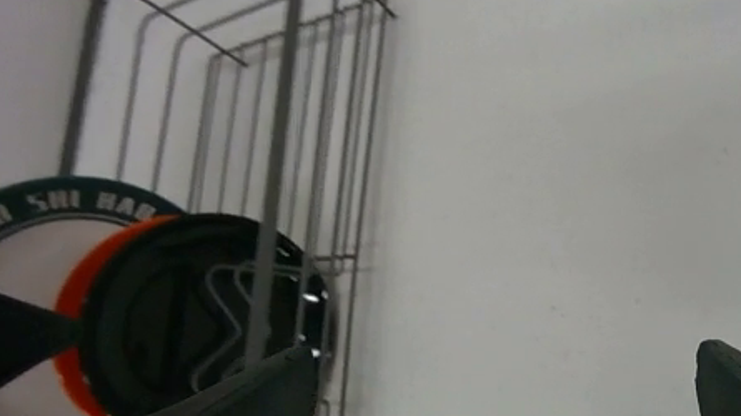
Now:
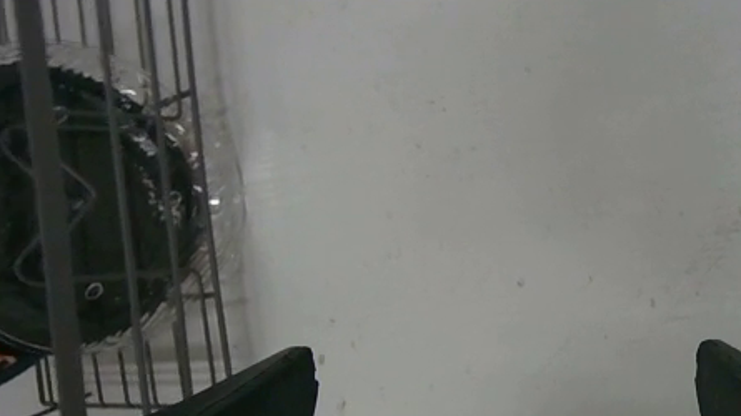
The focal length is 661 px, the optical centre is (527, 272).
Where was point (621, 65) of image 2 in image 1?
[714, 317]
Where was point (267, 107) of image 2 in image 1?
[411, 277]
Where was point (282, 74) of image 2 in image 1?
[429, 254]
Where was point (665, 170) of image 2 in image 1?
hidden
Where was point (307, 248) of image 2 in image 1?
[422, 400]
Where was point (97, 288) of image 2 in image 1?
hidden
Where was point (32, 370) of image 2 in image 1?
out of view
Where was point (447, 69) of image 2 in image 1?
[570, 284]
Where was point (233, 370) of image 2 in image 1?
out of view
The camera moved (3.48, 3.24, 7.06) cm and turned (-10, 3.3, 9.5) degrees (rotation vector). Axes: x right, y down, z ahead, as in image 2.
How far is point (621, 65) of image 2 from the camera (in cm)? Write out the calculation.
Same point in image 1: (714, 317)
Lens distortion: small
Without the rotation = (714, 317) rotated by (10, -3.3, -9.5) degrees = (670, 174)
Disparity in y = 174 - 65 = 109 px
Pixels from centre = 174 - 272 = -98 px
Depth = (focal length × move down - pixels from centre × move ahead) / disparity = (661 × 3.24 - (-98) × 7.06) / 109 = (2141.64 - (-691.88)) / 109 = 2833.52 / 109 = 26.0 cm
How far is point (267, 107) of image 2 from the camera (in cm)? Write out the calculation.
Same point in image 1: (411, 277)
Lens distortion: small
Without the rotation = (411, 277) rotated by (10, -3.3, -9.5) degrees = (363, 183)
Disparity in x = 363 - 267 = 96 px
Pixels from centre = 363 - 527 = -164 px
Depth = (focal length × move right - pixels from centre × move ahead) / disparity = (661 × 3.48 - (-164) × 7.06) / 96 = (2300.28 - (-1157.84)) / 96 = 3458.12 / 96 = 36.0 cm
